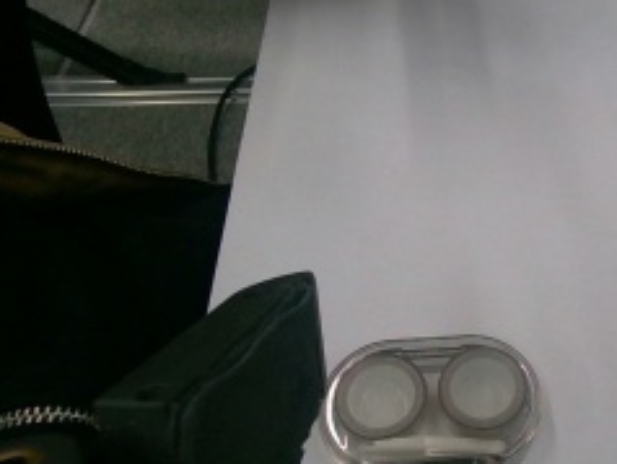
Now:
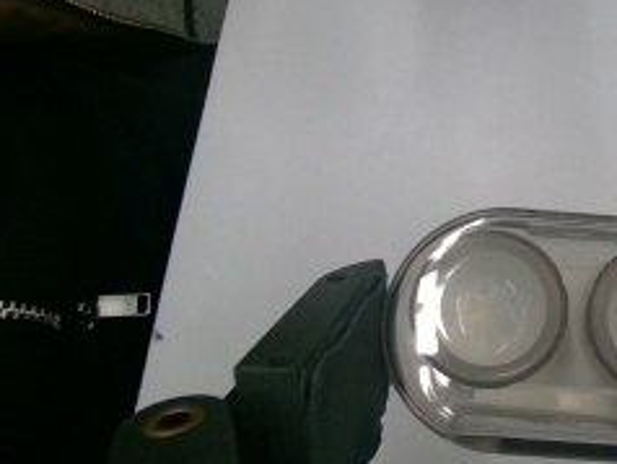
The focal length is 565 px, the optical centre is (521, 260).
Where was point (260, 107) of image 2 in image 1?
[274, 206]
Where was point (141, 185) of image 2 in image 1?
[173, 305]
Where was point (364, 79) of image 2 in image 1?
[363, 171]
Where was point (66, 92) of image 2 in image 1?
[106, 235]
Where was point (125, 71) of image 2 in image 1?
[157, 213]
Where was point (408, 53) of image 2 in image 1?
[400, 145]
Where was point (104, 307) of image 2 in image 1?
hidden
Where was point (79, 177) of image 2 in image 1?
[118, 300]
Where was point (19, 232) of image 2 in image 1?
[66, 347]
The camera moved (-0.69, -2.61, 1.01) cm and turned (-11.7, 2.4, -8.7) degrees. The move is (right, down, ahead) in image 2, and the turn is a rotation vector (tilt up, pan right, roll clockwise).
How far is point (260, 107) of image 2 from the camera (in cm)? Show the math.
Same point in image 1: (274, 206)
Lens distortion: small
Without the rotation = (274, 206) rotated by (11.7, -2.4, 8.7) degrees = (253, 42)
Parallax in y = 42 - 107 = -65 px
Pixels from centre = 42 - 260 = -218 px
Depth = (focal length * move down - pixels from centre * move ahead) / parallax = (565 * (-2.61) - (-218) * 1.01) / (-65) = (-1474.65 - (-220.18)) / (-65) = -1254.47 / (-65) = 19.3 cm
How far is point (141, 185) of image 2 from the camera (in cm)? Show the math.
Same point in image 1: (173, 305)
Lens distortion: small
Without the rotation = (173, 305) rotated by (11.7, -2.4, 8.7) degrees = (140, 132)
Parallax in y = 132 - 185 = -53 px
Pixels from centre = 132 - 260 = -128 px
Depth = (focal length * move down - pixels from centre * move ahead) / parallax = (565 * (-2.61) - (-128) * 1.01) / (-53) = (-1474.65 - (-129.28)) / (-53) = -1345.37 / (-53) = 25.4 cm
